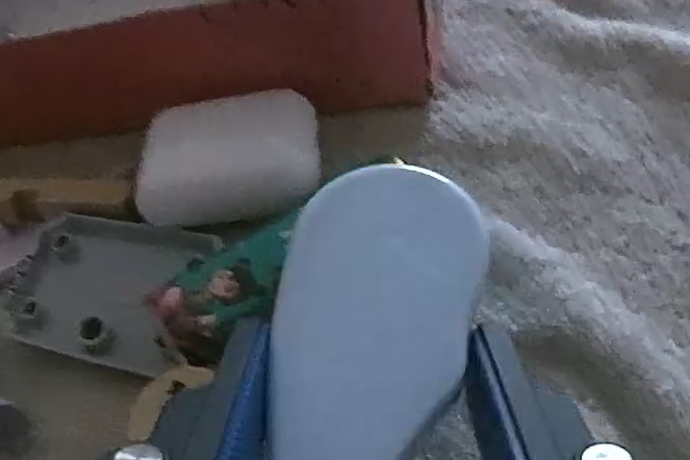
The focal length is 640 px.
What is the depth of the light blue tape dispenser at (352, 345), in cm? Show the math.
Real span ≈ 3.6 cm
Edges: (271, 327), (464, 370)
Apparent span = sqrt((464 - 271)^2 + (370 - 327)^2) = 198 px
Distance from the camera = focal length * real span / apparent span = 640 * 3.6 / 198 = 11.6 cm
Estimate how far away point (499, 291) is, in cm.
15.4
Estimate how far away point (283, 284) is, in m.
0.12
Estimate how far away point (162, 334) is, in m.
0.16
